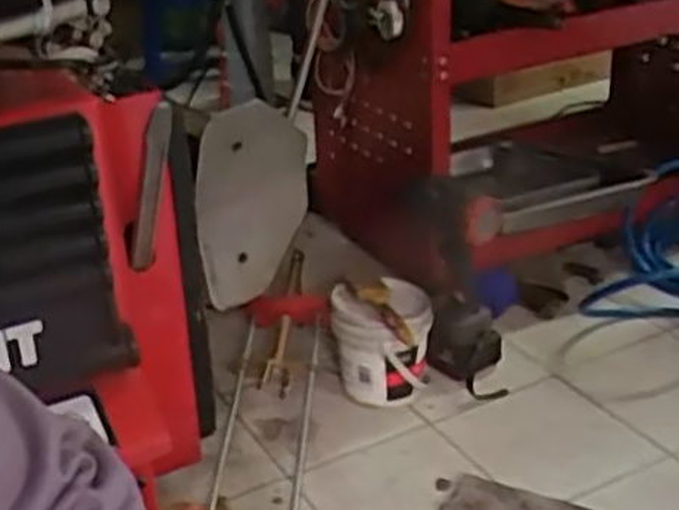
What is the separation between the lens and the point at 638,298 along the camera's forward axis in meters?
1.438

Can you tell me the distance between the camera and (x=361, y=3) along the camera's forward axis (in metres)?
1.328

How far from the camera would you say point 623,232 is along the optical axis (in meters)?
1.535

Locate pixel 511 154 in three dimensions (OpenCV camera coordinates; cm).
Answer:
(28.0, -16.5, 164.7)

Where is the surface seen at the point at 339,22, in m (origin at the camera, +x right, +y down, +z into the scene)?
(0.000, -0.322, 1.380)

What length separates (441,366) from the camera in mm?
1325

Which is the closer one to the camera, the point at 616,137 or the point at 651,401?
the point at 651,401

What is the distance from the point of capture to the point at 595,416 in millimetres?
1240

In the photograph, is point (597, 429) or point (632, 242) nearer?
point (597, 429)

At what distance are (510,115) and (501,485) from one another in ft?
4.408

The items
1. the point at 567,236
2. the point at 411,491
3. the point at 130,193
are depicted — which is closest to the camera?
the point at 130,193

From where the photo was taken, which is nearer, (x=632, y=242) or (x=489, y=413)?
(x=489, y=413)

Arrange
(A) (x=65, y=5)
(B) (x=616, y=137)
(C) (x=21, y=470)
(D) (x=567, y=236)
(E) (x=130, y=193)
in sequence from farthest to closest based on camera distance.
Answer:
(B) (x=616, y=137), (D) (x=567, y=236), (E) (x=130, y=193), (A) (x=65, y=5), (C) (x=21, y=470)

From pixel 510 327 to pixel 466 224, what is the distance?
24.9cm

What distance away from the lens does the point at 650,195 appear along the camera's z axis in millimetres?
1573

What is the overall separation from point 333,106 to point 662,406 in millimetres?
623

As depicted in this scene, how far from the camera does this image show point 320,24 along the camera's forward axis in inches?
56.09

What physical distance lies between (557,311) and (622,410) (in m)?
0.235

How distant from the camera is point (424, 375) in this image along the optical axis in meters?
1.312

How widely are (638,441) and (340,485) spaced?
14.09 inches

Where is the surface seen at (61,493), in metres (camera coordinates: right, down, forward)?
(-0.081, 0.070, 0.288)

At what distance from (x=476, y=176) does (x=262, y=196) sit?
0.617 m

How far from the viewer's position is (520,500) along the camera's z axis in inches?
43.68
